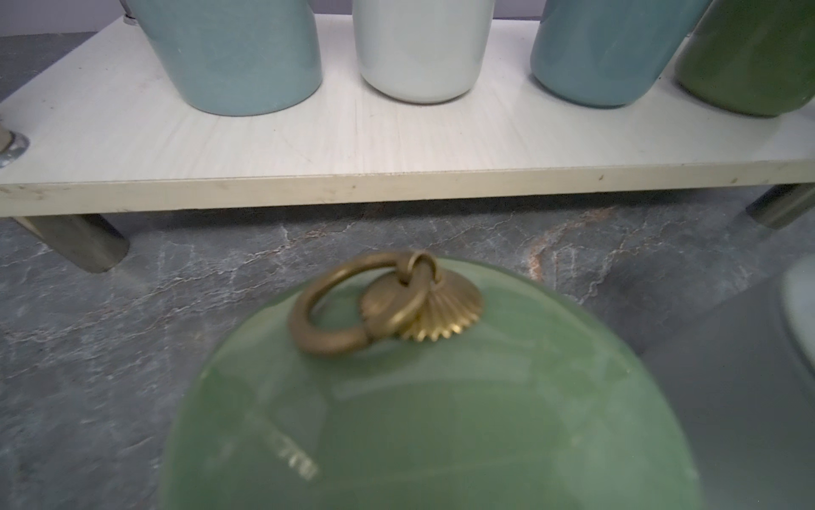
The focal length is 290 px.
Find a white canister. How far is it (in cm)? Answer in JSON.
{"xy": [420, 39], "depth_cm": 13.5}
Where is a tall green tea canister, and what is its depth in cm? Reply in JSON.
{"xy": [270, 436], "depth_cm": 3.8}
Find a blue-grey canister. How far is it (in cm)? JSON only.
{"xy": [239, 50], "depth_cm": 12.4}
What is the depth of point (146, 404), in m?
0.126
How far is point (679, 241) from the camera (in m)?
0.201
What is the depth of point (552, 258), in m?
0.185
